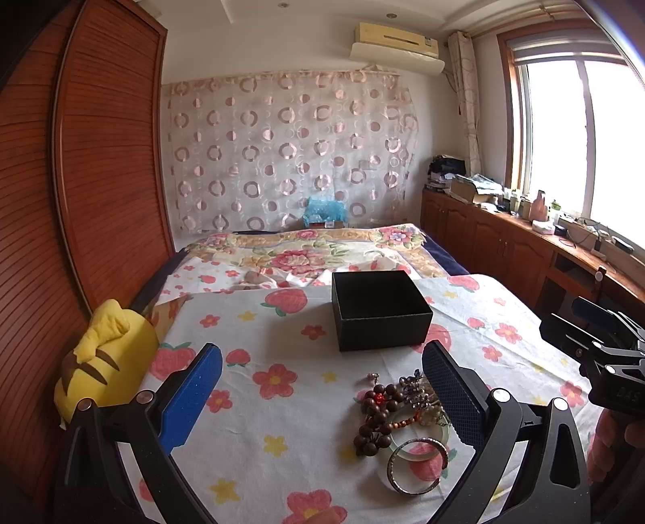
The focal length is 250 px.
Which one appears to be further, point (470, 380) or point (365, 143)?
point (365, 143)

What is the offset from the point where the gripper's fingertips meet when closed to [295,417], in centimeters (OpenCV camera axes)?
(-2.8, 12.1, 10.6)

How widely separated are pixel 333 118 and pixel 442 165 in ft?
3.462

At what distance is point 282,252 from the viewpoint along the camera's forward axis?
4.387 feet

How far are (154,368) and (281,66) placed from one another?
7.586 feet

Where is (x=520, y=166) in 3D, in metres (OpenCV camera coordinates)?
(1.625, -0.883, 1.394)

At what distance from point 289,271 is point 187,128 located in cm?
171.3

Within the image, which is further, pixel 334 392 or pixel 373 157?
pixel 373 157

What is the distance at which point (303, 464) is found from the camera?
7.35 inches

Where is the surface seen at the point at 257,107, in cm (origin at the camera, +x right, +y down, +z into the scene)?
(-54.0, -139.9, 169.4)

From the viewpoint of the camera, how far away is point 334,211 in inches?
84.54

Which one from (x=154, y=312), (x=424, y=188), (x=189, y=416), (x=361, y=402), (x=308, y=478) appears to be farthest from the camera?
(x=424, y=188)

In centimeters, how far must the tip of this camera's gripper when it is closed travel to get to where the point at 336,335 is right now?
23.7

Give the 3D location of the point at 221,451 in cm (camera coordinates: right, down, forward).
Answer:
(-10.3, 18.1, 18.9)

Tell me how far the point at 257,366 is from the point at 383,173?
84.54 inches

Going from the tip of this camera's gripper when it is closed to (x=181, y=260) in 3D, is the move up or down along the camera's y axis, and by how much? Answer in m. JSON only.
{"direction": "up", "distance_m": 0.104}

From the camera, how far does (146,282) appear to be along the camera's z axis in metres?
0.945

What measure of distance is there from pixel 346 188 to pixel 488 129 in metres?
1.473

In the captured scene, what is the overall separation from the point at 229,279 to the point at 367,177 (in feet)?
5.256

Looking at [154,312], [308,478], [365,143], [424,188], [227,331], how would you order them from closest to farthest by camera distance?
[308,478], [227,331], [154,312], [365,143], [424,188]

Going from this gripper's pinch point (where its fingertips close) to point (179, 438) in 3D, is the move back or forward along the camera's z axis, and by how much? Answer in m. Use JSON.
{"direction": "back", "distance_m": 0.072}

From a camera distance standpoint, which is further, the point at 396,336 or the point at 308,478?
the point at 396,336

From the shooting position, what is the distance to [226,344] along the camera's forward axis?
13.30 inches

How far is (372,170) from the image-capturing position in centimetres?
206.2

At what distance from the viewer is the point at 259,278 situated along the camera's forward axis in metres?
1.011

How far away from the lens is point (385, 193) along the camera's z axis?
2.155 metres

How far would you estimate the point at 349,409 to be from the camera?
0.808 ft
